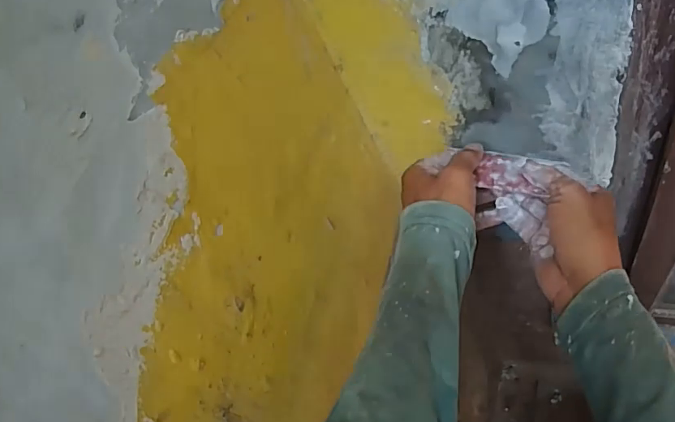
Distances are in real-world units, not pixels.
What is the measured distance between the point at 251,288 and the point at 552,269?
0.707ft

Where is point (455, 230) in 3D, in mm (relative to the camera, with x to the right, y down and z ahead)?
(85, 14, 354)

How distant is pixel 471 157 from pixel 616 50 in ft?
0.490

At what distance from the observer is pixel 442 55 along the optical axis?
1.216 ft

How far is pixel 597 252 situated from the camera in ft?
1.023

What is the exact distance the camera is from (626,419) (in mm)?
268

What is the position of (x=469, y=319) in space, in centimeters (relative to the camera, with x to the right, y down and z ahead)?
(24.7, 20.6, 91.0)

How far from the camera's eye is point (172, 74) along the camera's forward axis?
0.831ft

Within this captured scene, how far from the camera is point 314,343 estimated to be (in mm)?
405

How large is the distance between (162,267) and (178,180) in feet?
0.151

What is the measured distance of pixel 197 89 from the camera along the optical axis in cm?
27.2

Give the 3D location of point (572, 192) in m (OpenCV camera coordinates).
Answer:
(0.171, -0.017, 0.340)

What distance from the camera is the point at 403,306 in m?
0.335

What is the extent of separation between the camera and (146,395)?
24.1cm

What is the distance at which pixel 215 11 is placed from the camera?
0.904 ft
